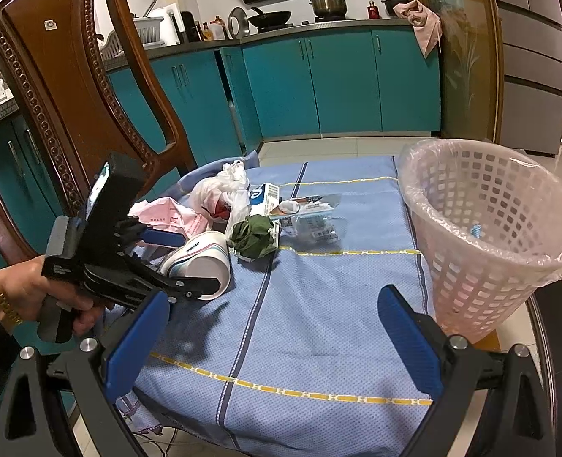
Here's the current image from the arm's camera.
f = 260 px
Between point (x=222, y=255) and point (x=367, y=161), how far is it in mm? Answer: about 307 mm
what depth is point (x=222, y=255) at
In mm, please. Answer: about 271 mm
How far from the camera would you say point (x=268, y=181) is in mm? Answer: about 450 mm
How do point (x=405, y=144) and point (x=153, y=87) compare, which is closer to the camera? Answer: point (x=153, y=87)
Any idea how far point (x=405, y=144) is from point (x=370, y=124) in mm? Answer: about 271 mm
